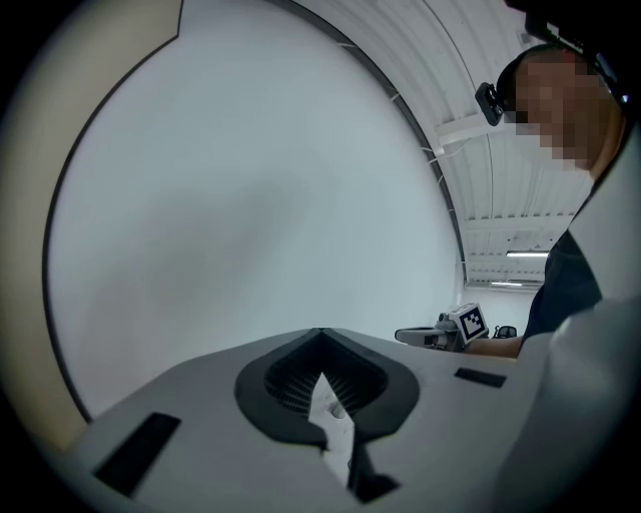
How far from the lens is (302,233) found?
15.23 inches

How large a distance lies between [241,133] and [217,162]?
0.335 ft

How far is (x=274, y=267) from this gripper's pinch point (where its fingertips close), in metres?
0.259

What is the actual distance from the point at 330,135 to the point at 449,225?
7.989ft

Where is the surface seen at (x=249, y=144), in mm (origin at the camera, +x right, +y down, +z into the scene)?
(-171, -268, 295)

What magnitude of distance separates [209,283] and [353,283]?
410 mm

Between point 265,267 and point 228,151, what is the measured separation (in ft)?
0.907

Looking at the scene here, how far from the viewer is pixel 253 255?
1.020ft

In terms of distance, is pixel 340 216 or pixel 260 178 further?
pixel 340 216

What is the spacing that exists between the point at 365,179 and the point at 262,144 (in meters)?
0.407

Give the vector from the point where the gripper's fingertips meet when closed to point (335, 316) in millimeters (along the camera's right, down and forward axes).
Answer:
(33, 132, 342)

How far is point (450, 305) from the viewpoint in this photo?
217.3 centimetres

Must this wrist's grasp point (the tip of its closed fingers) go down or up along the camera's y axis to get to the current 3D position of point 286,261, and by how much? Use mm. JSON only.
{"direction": "up", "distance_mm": 42}

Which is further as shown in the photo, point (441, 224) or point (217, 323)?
point (441, 224)

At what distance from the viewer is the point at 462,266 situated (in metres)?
3.584

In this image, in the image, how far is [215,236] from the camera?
263 mm

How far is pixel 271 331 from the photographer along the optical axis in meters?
0.330

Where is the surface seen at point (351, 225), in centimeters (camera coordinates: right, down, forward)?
(9.9, -10.3, 50.1)

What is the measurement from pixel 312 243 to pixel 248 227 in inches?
6.66

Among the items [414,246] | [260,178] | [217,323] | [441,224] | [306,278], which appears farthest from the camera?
[441,224]

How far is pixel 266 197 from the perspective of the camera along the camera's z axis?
32.8 centimetres

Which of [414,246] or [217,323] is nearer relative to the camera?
[217,323]

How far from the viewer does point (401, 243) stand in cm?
74.3

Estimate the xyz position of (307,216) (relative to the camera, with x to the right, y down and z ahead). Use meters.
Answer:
(-0.036, -0.106, 0.397)

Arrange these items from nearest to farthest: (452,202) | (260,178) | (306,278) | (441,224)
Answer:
(260,178) < (306,278) < (441,224) < (452,202)

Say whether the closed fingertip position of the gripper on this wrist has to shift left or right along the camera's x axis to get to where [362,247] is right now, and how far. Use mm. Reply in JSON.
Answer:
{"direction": "right", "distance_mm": 137}

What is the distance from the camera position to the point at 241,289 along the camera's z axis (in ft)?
0.965
